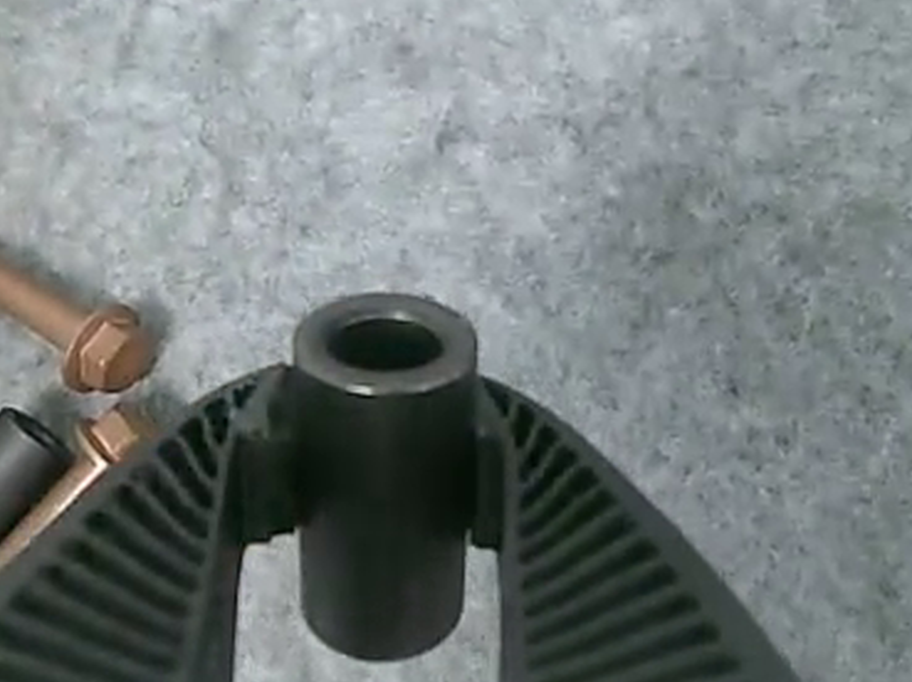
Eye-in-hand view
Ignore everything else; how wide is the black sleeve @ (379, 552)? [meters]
Probably around 0.020 m.
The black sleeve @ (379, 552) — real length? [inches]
1.7 in.
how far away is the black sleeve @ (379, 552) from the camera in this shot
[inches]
The black sleeve @ (379, 552) sits about 4.8 in away.
